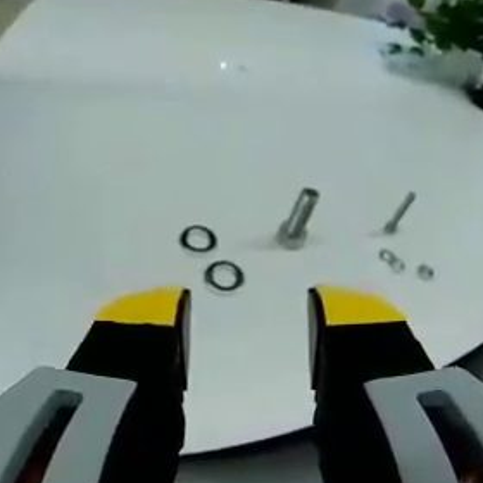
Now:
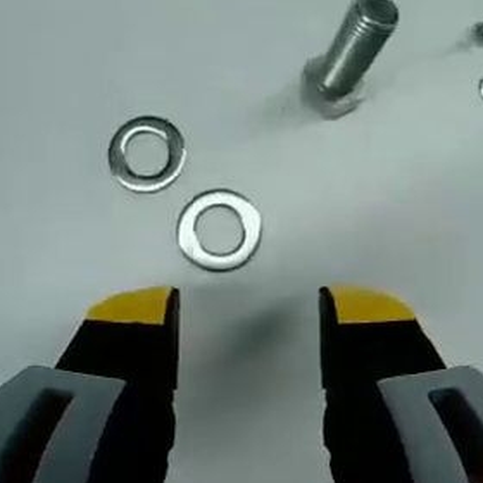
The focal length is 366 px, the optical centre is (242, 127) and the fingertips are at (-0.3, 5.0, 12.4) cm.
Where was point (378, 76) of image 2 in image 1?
[319, 236]
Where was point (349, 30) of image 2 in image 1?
[298, 201]
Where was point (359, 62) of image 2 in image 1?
[302, 220]
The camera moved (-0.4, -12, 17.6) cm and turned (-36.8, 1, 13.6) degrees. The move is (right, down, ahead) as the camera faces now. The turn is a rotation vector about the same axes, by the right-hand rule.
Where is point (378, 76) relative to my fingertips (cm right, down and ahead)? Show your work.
In image 1: (319, 236)
Lens distortion: too large to triangulate
Estimated depth: about 19.2 cm
Right of the camera: about 7.5 cm
Down from the camera: about -2.8 cm
From the fingertips = (right, down, depth) - fingertips = (7.5, -2.8, 19.2) - (-0.3, 5.0, 12.4) = (7.8, -7.8, 6.8) cm
Would closing now pinch that exact spot? no
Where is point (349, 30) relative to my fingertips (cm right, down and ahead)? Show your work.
In image 1: (298, 201)
Lens distortion: too large to triangulate
Estimated depth: about 13.2 cm
Right of the camera: about 4.1 cm
Down from the camera: about -3.7 cm
From the fingertips = (right, down, depth) - fingertips = (4.1, -3.7, 13.2) - (-0.3, 5.0, 12.4) = (4.4, -8.7, 0.8) cm
Would closing now pinch that exact spot? no
